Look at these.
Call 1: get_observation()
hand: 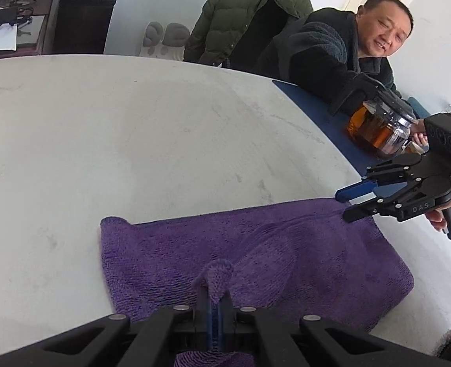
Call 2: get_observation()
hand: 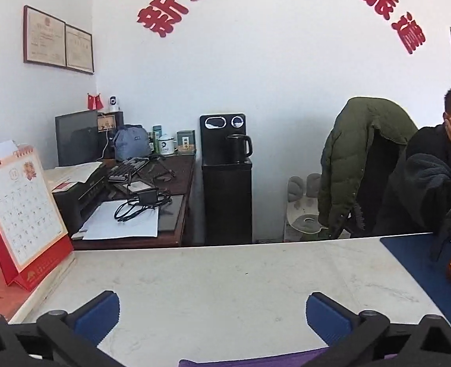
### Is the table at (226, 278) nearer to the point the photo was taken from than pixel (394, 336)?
nope

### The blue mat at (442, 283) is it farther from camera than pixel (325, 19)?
nope

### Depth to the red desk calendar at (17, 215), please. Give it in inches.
18.0 inches

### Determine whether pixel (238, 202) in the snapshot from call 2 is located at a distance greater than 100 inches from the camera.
nope

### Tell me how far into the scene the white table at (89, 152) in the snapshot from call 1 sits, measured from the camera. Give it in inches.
10.8 inches

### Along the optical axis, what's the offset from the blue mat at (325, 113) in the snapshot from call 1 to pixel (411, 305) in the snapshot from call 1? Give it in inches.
-13.6 inches

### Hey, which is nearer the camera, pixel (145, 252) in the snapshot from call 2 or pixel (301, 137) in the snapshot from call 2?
pixel (145, 252) in the snapshot from call 2

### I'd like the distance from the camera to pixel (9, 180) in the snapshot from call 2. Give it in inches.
17.7 inches

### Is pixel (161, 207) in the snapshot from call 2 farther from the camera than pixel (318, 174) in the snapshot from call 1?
yep

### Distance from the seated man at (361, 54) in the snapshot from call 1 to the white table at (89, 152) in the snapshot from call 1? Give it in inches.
35.3 inches

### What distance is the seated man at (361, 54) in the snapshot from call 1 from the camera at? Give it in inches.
32.7 inches

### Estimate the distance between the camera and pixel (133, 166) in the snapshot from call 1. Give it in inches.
11.2 inches

